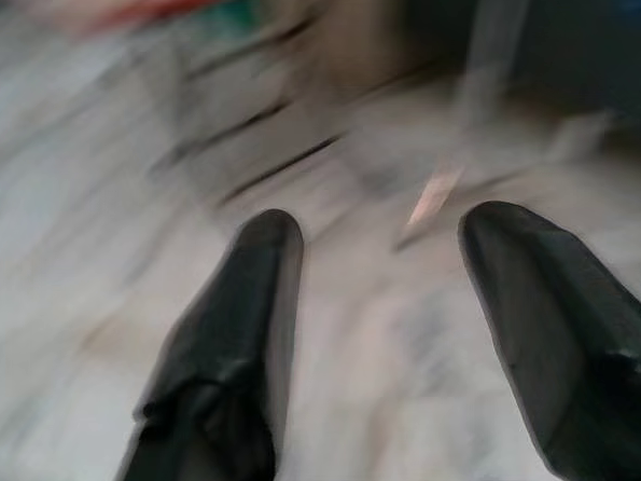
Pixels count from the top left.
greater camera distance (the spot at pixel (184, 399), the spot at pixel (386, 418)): the spot at pixel (386, 418)
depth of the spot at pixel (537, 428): 7.3 centimeters
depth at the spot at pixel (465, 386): 91.0 centimeters
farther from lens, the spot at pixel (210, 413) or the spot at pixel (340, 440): the spot at pixel (340, 440)
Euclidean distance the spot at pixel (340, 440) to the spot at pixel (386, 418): 10.1 centimeters
